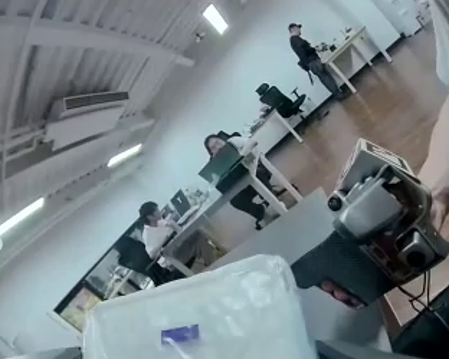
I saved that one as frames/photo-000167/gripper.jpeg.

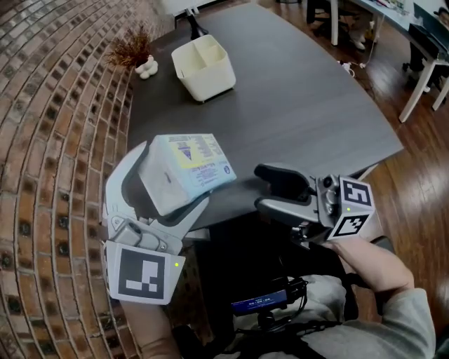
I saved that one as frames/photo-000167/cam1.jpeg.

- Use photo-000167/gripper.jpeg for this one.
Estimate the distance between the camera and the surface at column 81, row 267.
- about 3.06 m
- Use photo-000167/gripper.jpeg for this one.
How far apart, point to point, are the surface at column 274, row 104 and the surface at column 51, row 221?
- about 4.43 m
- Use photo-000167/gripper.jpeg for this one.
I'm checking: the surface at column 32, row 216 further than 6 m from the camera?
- no
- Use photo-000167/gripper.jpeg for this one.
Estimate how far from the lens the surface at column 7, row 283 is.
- about 2.04 m
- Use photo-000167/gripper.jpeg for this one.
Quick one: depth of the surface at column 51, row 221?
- about 2.75 m
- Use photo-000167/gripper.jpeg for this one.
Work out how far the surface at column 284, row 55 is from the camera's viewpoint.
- about 4.24 m
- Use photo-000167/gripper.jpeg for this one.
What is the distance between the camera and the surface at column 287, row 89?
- about 4.37 m
